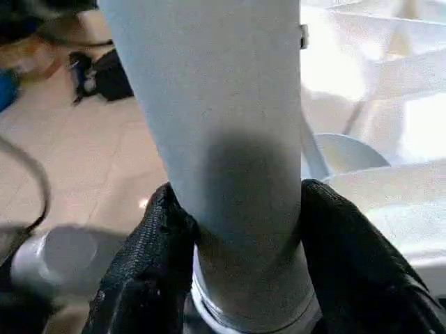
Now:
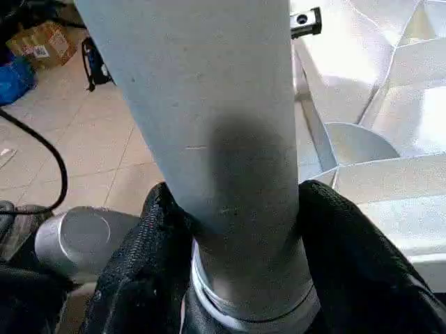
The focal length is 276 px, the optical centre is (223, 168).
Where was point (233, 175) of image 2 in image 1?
moved
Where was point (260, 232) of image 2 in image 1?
moved
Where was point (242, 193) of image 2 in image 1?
moved
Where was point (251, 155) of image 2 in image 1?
moved
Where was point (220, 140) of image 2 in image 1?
moved
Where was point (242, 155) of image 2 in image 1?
moved
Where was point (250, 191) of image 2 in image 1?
moved
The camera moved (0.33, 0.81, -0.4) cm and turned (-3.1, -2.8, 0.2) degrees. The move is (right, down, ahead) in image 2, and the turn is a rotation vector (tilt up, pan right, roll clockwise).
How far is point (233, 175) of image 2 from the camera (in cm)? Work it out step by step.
Match in image 1: it moved, so can't triangulate
Depth ≈ 7.5 cm
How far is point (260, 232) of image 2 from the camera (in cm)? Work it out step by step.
Match in image 1: it moved, so can't triangulate
Depth ≈ 8.7 cm
